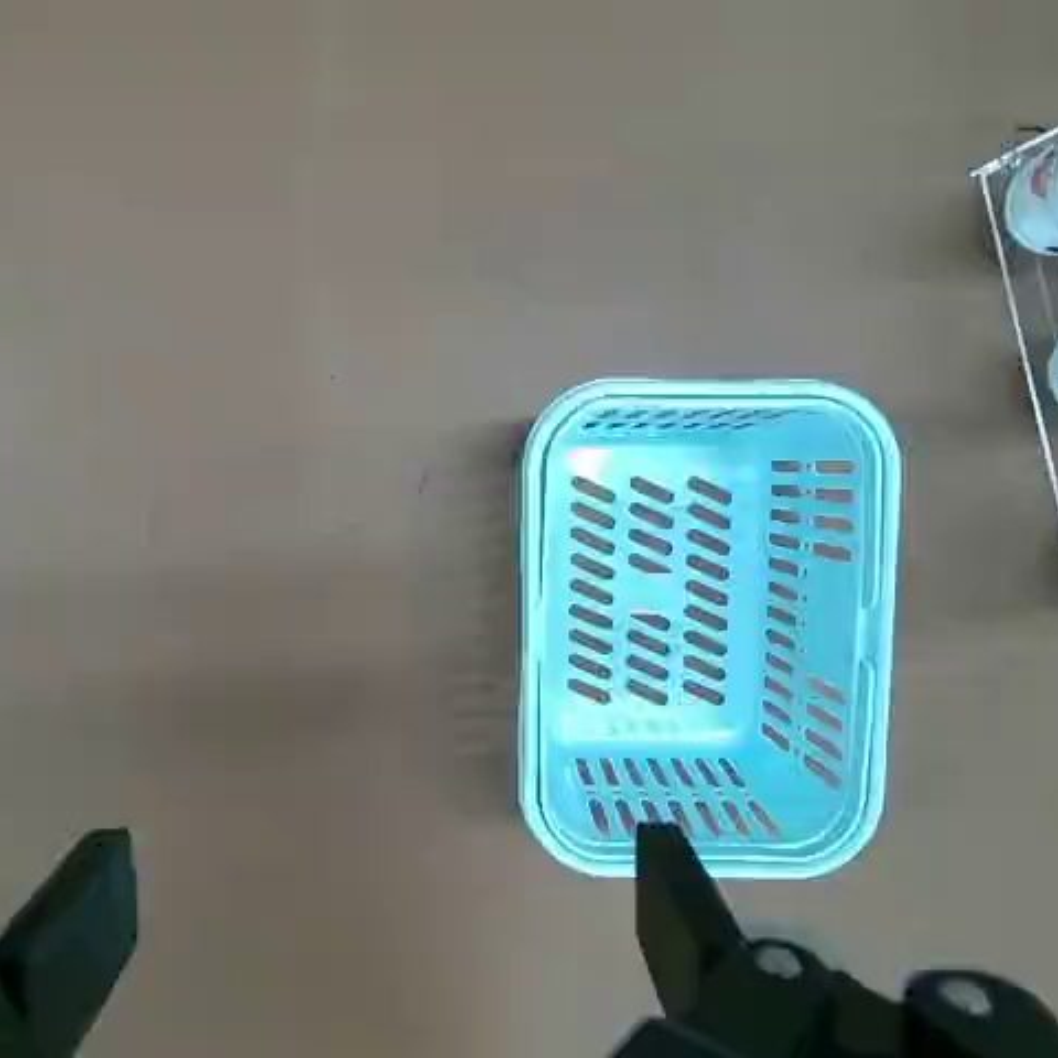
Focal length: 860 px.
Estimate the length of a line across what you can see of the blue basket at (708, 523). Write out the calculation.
Actual size ≈ 20.0 cm
Opposite edges: (523, 626), (892, 630)
Size in the image = sqrt((892 - 523)^2 + (630 - 626)^2) = 369 px
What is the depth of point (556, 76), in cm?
58.8
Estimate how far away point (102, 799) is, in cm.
63.3
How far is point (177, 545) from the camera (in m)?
0.619
